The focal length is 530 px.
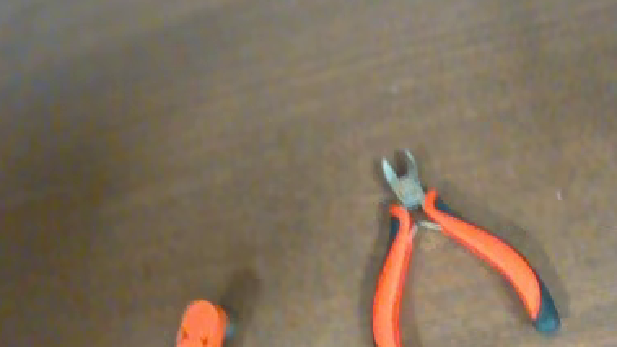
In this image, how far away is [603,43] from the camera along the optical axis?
24.7 centimetres

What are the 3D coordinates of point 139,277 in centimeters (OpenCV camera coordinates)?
(-9.6, 6.0, 31.4)

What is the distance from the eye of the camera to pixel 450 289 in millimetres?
236

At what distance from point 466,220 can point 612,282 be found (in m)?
0.07

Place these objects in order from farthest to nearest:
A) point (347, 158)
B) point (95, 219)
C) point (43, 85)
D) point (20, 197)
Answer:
1. point (43, 85)
2. point (20, 197)
3. point (95, 219)
4. point (347, 158)

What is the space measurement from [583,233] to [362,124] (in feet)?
0.41

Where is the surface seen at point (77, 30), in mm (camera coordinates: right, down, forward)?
(-169, -105, 420)

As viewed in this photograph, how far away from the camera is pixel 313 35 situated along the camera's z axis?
325 millimetres

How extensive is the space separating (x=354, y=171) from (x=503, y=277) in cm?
9.5

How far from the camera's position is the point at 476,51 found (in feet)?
0.90

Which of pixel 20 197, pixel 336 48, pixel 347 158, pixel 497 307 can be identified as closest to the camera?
pixel 497 307

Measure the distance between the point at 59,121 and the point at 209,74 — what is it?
0.396ft

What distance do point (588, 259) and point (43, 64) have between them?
396mm

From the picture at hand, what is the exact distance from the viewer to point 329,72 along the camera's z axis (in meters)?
0.31

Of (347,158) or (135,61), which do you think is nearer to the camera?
(347,158)

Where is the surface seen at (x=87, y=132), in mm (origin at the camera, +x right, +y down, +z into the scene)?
(-146, -26, 376)

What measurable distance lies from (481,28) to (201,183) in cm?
18.0

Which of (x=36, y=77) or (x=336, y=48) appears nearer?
(x=336, y=48)

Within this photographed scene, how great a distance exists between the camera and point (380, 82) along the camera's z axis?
29.3cm

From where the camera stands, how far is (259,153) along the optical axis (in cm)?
30.9

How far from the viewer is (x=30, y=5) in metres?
0.46

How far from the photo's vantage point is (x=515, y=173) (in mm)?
242

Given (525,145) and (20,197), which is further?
(20,197)
